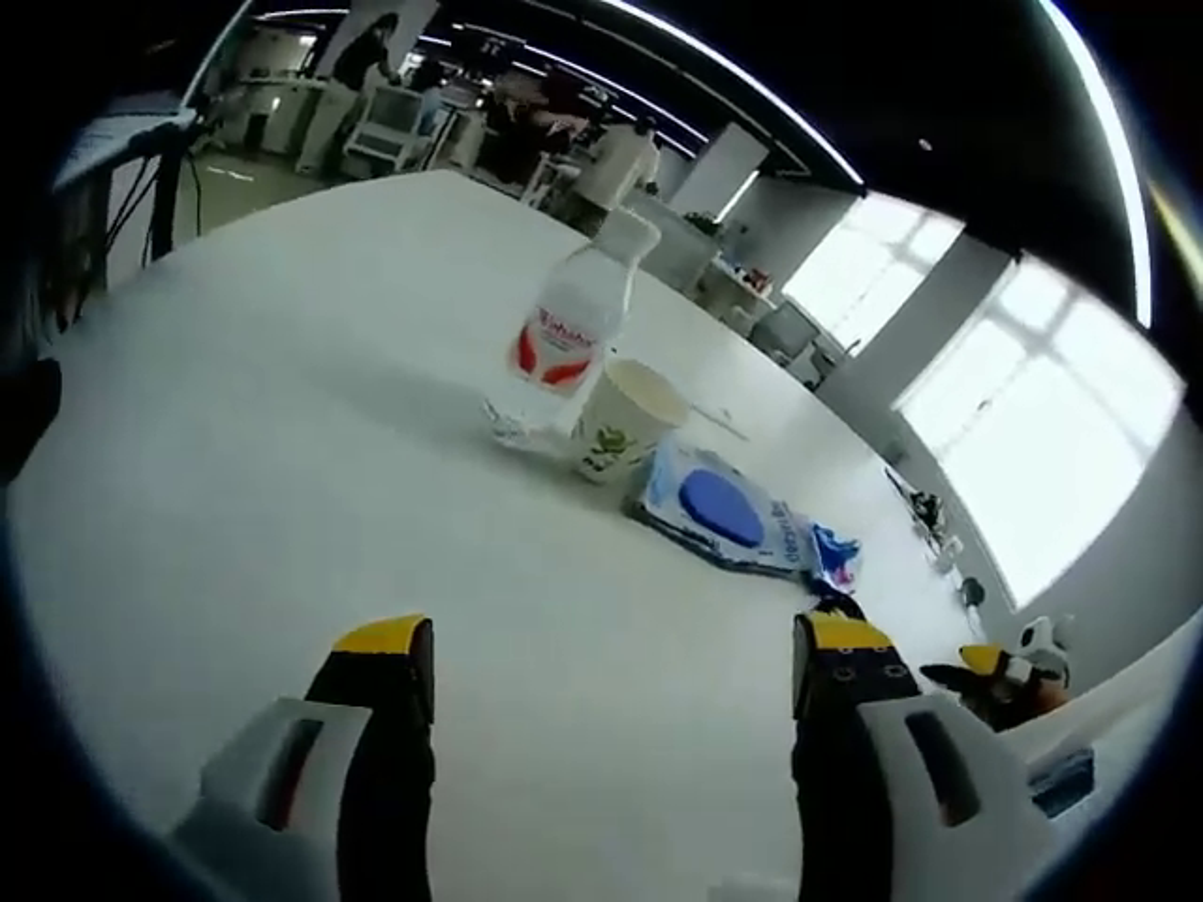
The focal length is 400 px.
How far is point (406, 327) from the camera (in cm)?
30.5
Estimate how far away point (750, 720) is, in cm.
22.3
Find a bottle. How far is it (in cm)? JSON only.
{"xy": [578, 314], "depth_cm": 21.7}
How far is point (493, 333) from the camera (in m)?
0.375
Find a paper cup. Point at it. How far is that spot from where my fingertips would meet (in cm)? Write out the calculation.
Where the fingertips would meet: pixel (607, 598), depth ≈ 12.4 cm
Paper cup: pixel (632, 408), depth ≈ 25.9 cm
Forward = object depth − fingertip depth = 25.9 − 12.4 = 13.5 cm
Right of the fingertips ≈ 1.4 cm
Down from the fingertips ≈ -7.5 cm
Total distance = √(forward² + right² + down²) = √(13.5² + 1.4² + (-7.5)²) = 15.5 cm
